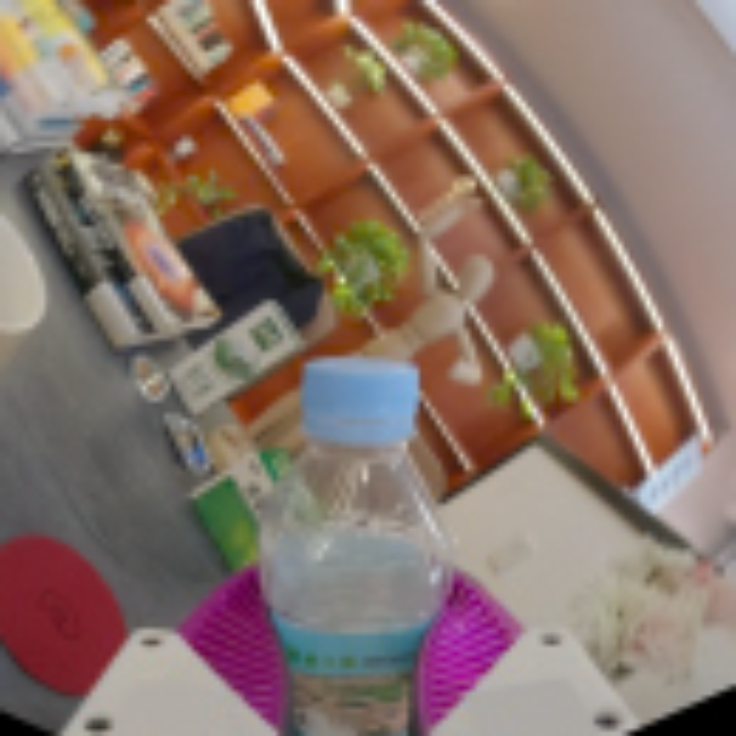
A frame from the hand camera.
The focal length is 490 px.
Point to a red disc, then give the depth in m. (x=59, y=602), 0.19 metres
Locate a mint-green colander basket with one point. Not visible
